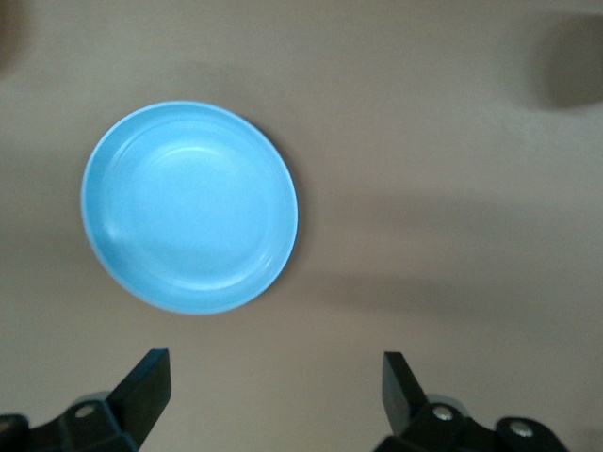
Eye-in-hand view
Prompt: Where does the blue plate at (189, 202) sit laterally compared with the fingertips (centimeters)? Positive means left.
Response: +10

Prompt: How far forward is the blue plate, measured from the fingertips along where the gripper points (centimeters)?
Response: 19

